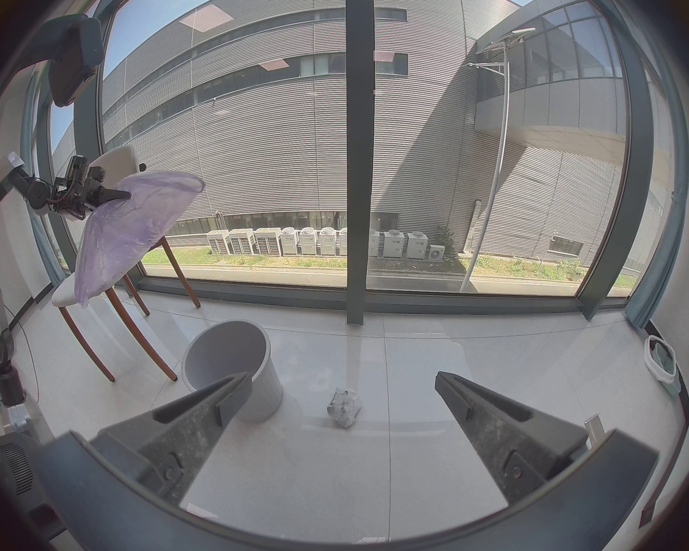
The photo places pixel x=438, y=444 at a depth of 15.7 in.
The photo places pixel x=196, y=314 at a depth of 32.0 in.
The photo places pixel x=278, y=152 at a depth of 23.9 in.
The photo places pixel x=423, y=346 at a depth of 27.0 in.
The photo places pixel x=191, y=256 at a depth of 35.4 in.
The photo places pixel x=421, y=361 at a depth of 25.0 in.
